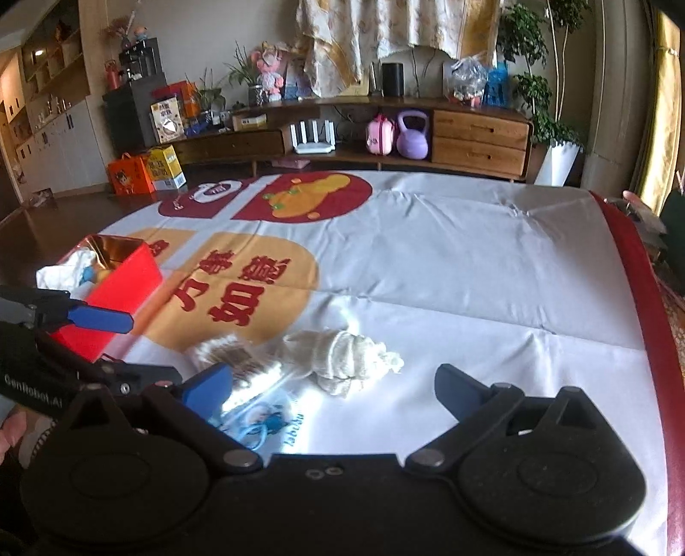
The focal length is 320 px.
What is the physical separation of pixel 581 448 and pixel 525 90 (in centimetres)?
186.5

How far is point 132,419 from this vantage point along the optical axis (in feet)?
0.237

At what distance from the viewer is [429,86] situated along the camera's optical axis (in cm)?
153.4

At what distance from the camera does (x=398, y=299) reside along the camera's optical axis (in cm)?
33.5

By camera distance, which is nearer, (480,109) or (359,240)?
(359,240)

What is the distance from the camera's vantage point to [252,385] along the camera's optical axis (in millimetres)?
239

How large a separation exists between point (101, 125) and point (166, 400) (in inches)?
124.37

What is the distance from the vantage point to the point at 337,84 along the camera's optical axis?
5.201ft

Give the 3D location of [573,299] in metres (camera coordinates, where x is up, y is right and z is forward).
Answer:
(-0.009, 0.284, 0.303)

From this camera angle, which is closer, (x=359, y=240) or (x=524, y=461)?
(x=524, y=461)

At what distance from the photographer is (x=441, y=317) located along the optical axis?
305 mm

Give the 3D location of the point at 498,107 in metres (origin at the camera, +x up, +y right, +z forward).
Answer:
(1.030, 0.906, 1.395)

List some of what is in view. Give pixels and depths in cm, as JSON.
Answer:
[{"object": "blue patterned face mask", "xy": [256, 421], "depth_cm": 22.4}, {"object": "red box", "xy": [115, 295], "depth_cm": 31.8}, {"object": "tablecloth", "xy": [450, 264], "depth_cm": 37.2}, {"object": "wooden sideboard", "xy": [470, 133], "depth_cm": 135.0}, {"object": "purple kettlebell", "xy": [411, 134], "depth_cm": 148.5}]

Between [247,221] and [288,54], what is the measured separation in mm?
1724

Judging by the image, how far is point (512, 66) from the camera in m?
1.201

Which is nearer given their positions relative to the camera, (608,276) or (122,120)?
(608,276)

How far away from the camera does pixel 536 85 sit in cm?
114.6

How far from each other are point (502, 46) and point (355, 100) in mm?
886
